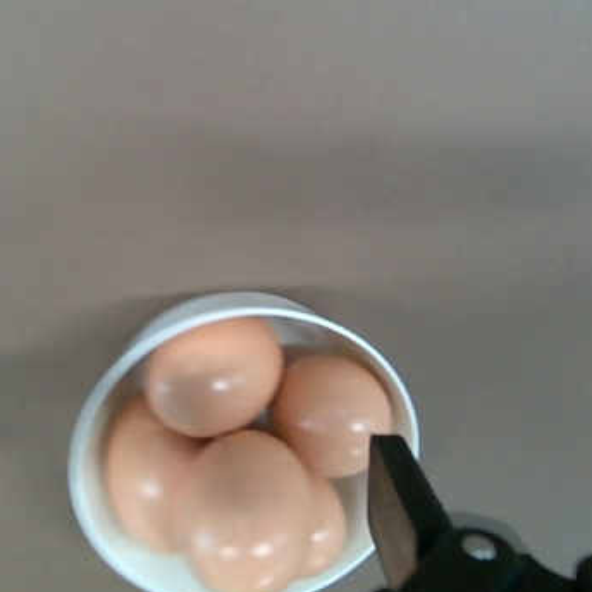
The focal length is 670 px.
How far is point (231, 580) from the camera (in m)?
0.204
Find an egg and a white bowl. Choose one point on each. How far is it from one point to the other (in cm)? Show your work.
Egg: pixel (212, 379), depth ≈ 21.0 cm
White bowl: pixel (167, 577), depth ≈ 23.9 cm
Difference in the image plane ≈ 8.1 cm
Depth difference = 23.9 − 21.0 = 2.9 cm
Distance = √(difference in the image plane² + depth difference²) = √(8.1² + 2.9²) = 8.6 cm
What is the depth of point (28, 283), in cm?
24.5
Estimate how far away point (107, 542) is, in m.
0.232
